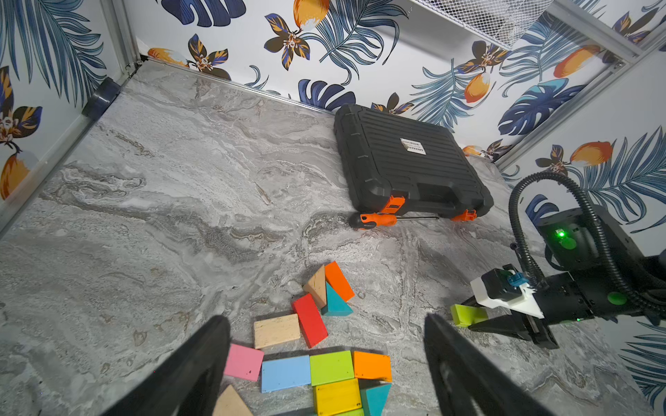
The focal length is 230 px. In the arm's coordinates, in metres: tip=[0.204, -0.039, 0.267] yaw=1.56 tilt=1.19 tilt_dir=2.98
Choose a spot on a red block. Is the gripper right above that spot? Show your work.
Red block: pixel (313, 327)
Going straight down, the gripper lands at: (254, 377)
Gap right in the picture: about 0.070 m
Gap up in the picture: about 0.056 m
Picture right, in the arm's axes = (cos(yaw), sin(yaw)) = (cos(1.56), sin(1.56)) = (0.011, 1.000)
Picture up, in the arm's axes = (-sin(yaw), cos(yaw)) = (-1.000, 0.011)
Move = gap right * picture right + gap up * picture up = 0.070 * (0.011, 1.000) + 0.056 * (-1.000, 0.011) = (-0.055, 0.071) m
New position = tip + move = (0.204, -0.039) + (-0.055, 0.071) = (0.149, 0.032) m
Length of the move = sqrt((-0.055)^2 + 0.071^2) = 0.090 m
Lined up (within 0.02 m)? 0.090 >= 0.02, so no
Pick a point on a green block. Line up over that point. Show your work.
Green block: pixel (331, 367)
Going straight down, the gripper lands at: (254, 377)
Gap right in the picture: about 0.098 m
Gap up in the picture: about 0.012 m
Picture right, in the arm's axes = (cos(yaw), sin(yaw)) = (cos(1.56), sin(1.56)) = (0.011, 1.000)
Picture up, in the arm's axes = (-sin(yaw), cos(yaw)) = (-1.000, 0.011)
Move = gap right * picture right + gap up * picture up = 0.098 * (0.011, 1.000) + 0.012 * (-1.000, 0.011) = (-0.011, 0.098) m
New position = tip + move = (0.204, -0.039) + (-0.011, 0.098) = (0.193, 0.059) m
Length of the move = sqrt((-0.011)^2 + 0.098^2) = 0.099 m
Lined up before the move (within 0.02 m)? 0.099 >= 0.02, so no
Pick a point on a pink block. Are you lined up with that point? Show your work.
Pink block: pixel (244, 358)
Going straight down, the gripper lands at: (254, 377)
Gap right in the picture: about -0.015 m
Gap up in the picture: about 0.017 m
Picture right, in the arm's axes = (cos(yaw), sin(yaw)) = (cos(1.56), sin(1.56)) = (0.011, 1.000)
Picture up, in the arm's axes = (-sin(yaw), cos(yaw)) = (-1.000, 0.011)
Move = gap right * picture right + gap up * picture up = -0.015 * (0.011, 1.000) + 0.017 * (-1.000, 0.011) = (-0.017, -0.015) m
New position = tip + move = (0.204, -0.039) + (-0.017, -0.015) = (0.187, -0.054) m
Length of the move = sqrt((-0.017)^2 + (-0.015)^2) = 0.023 m
Lined up (within 0.02 m)? 0.023 >= 0.02, so no
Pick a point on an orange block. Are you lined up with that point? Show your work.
Orange block: pixel (336, 279)
Going straight down, the gripper lands at: (254, 377)
Gap right in the picture: about 0.106 m
Gap up in the picture: about 0.122 m
Picture right, in the arm's axes = (cos(yaw), sin(yaw)) = (cos(1.56), sin(1.56)) = (0.011, 1.000)
Picture up, in the arm's axes = (-sin(yaw), cos(yaw)) = (-1.000, 0.011)
Move = gap right * picture right + gap up * picture up = 0.106 * (0.011, 1.000) + 0.122 * (-1.000, 0.011) = (-0.121, 0.107) m
New position = tip + move = (0.204, -0.039) + (-0.121, 0.107) = (0.083, 0.068) m
Length of the move = sqrt((-0.121)^2 + 0.107^2) = 0.162 m
Lined up (within 0.02 m)? 0.162 >= 0.02, so no
